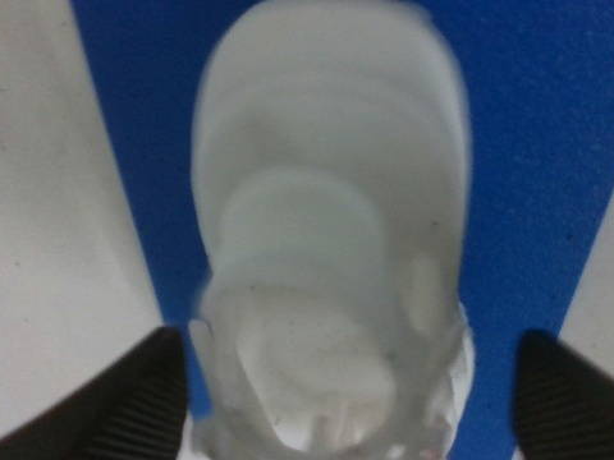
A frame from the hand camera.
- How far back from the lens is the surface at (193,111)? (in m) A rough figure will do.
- Its depth is about 0.12 metres.
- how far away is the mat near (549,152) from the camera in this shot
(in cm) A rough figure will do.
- Roughly 12 centimetres from the viewpoint.
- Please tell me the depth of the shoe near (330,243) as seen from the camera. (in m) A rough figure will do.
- 0.13 metres or so.
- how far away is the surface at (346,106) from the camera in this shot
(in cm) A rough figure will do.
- Around 12 centimetres.
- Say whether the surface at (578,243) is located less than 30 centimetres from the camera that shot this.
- yep
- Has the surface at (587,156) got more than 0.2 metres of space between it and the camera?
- nope
